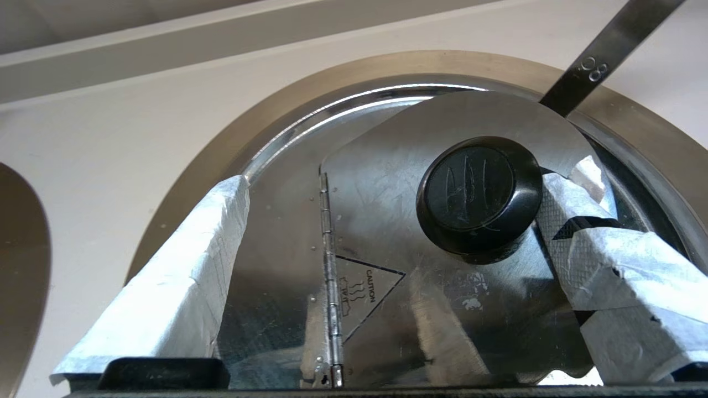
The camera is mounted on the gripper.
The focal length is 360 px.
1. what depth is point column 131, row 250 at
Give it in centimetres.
20.1 cm
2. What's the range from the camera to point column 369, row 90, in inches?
8.6 in
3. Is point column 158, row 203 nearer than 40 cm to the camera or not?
yes
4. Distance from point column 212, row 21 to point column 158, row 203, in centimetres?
13.4 cm
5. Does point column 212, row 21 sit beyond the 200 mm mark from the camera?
yes
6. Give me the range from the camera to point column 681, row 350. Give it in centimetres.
6.3 cm
